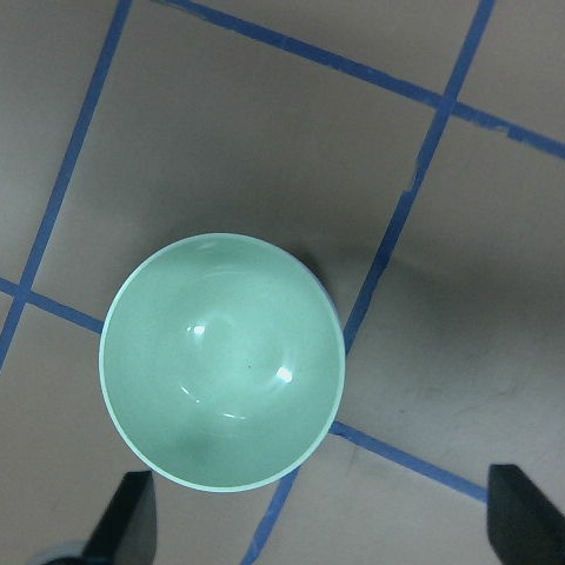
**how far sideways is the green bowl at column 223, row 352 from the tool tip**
Left: 5.2 cm

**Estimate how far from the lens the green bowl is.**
39.2 cm

